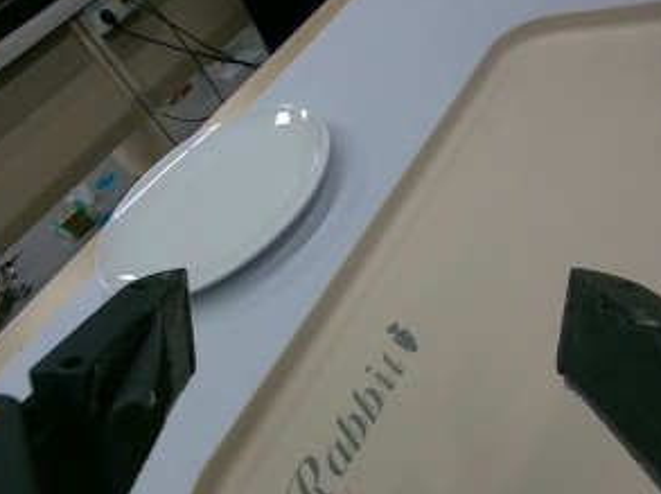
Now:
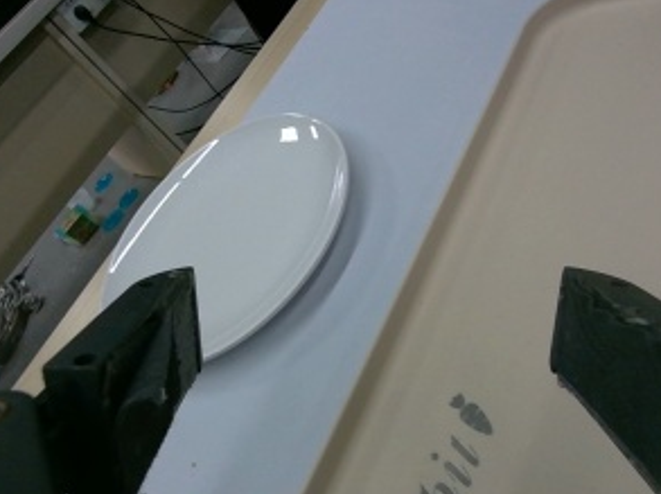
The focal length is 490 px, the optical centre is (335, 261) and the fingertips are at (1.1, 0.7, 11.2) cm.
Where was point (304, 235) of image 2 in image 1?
[283, 201]
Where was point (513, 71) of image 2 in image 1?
[476, 81]
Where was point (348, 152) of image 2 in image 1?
[331, 137]
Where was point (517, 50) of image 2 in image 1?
[482, 65]
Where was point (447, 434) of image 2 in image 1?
[381, 351]
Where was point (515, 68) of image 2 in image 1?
[478, 80]
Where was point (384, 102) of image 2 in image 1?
[369, 100]
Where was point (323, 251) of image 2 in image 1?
[297, 214]
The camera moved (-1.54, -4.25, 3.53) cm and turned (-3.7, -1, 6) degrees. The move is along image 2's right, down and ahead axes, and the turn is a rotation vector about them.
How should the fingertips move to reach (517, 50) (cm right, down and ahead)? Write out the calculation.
Same point in image 1: (482, 65)
Lens distortion: small
Without the rotation = (482, 65) rotated by (3.7, 1, -6) degrees = (472, 11)
Shift in x = 472 - 517 = -45 px
Pixels from centre = 472 - 335 = 137 px
Depth = (focal length * move right - pixels from centre * move ahead) / shift = (490 * (-1.54) - 137 * 3.53) / (-45) = (-754.6 - 483.61) / (-45) = -1238.21 / (-45) = 27.5 cm
Right of the camera = (x - centre x) * depth / focal length = (517 - 335) * 27.5 / 490 = 10.2 cm
Down from the camera = (y - centre y) * depth / focal length = (50 - 261) * 27.5 / 490 = -11.8 cm
Offset = (right, down, depth) - fingertips = (10.2, -11.8, 27.5) - (1.1, 0.7, 11.2) = (9.1, -12.5, 16.3) cm
Between the fingers? no
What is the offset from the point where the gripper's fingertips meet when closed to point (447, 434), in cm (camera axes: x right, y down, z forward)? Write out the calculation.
Same point in image 1: (381, 351)
Lens distortion: small
Without the rotation = (381, 351) rotated by (3.7, 1, -6) degrees = (397, 313)
Shift in y = 313 - 434 = -121 px
Pixels from centre = 313 - 261 = 52 px
Depth = (focal length * move down - pixels from centre * move ahead) / shift = (490 * (-4.25) - 52 * 3.53) / (-121) = (-2082.5 - 183.56) / (-121) = -2266.06 / (-121) = 18.7 cm
Right of the camera = (x - centre x) * depth / focal length = (447 - 335) * 18.7 / 490 = 4.3 cm
Down from the camera = (y - centre y) * depth / focal length = (434 - 261) * 18.7 / 490 = 6.6 cm
Offset = (right, down, depth) - fingertips = (4.3, 6.6, 18.7) - (1.1, 0.7, 11.2) = (3.2, 5.9, 7.5) cm
Between the fingers? no
